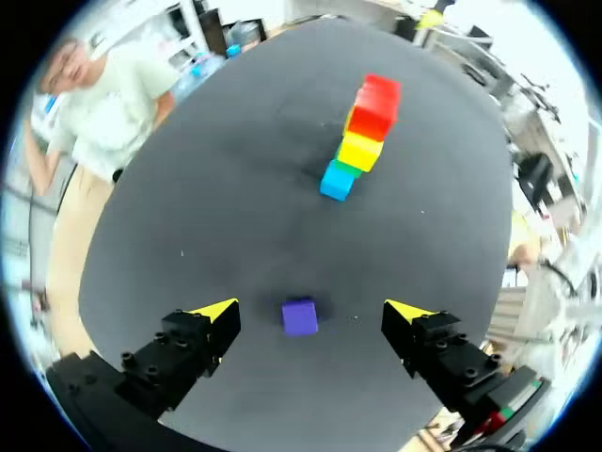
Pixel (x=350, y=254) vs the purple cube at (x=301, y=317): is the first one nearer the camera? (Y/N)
N.
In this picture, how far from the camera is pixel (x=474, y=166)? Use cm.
About 25.5 centimetres.
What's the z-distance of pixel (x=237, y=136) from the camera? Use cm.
About 24.5 centimetres.
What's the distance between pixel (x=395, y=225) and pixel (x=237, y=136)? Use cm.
About 24.3 centimetres.
